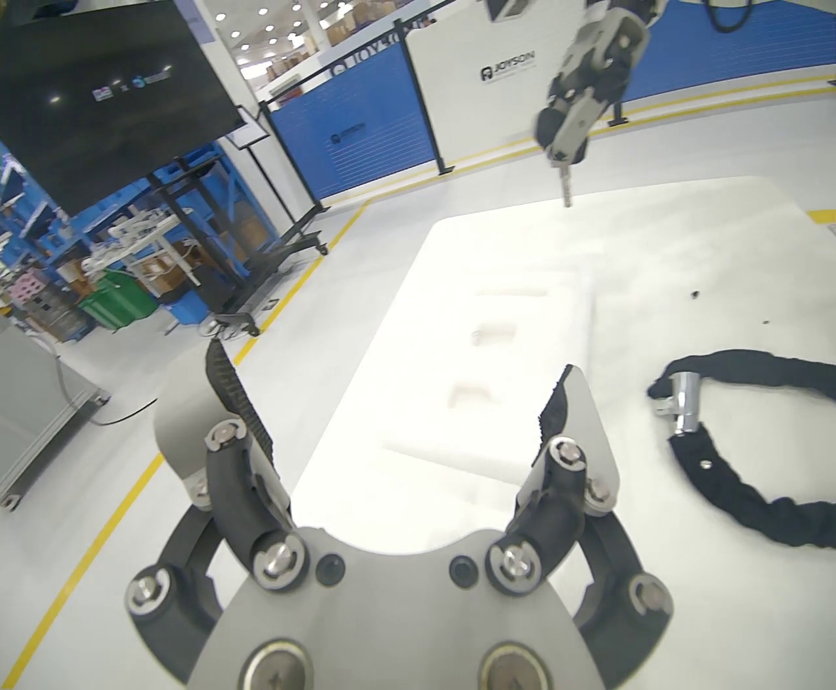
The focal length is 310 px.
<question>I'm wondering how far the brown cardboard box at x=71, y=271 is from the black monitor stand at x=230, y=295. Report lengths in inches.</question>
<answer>They're about 130.8 inches apart.</answer>
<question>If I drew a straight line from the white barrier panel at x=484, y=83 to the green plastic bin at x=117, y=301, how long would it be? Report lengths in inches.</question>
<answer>It's about 170.9 inches.</answer>
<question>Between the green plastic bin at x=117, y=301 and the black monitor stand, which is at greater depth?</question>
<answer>I think the green plastic bin.</answer>
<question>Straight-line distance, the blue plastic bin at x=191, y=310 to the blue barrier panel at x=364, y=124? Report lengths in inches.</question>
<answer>90.3 inches</answer>
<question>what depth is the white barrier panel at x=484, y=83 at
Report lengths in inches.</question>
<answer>94.2 inches from the camera.</answer>
